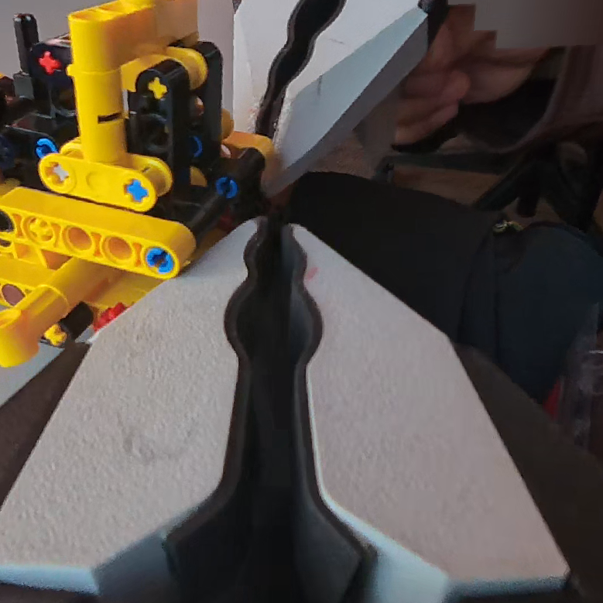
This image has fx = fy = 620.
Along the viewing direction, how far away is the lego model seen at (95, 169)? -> 0.108 meters.
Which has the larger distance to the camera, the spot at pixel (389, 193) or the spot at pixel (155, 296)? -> The spot at pixel (389, 193).
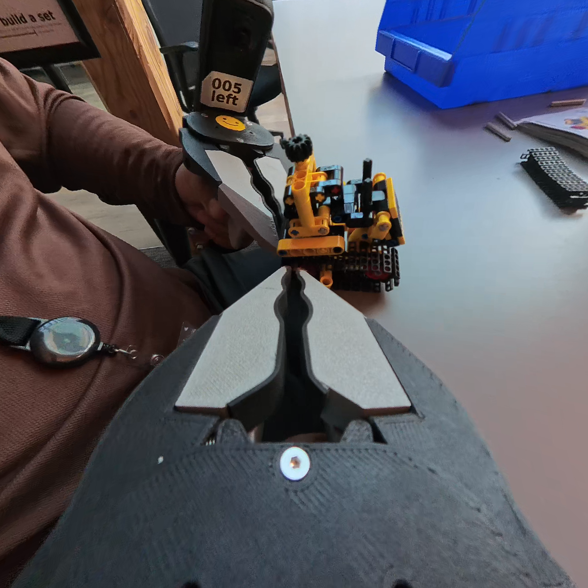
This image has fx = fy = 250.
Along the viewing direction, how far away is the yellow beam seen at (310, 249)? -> 0.142 meters.
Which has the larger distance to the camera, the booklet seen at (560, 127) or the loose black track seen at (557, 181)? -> The booklet.
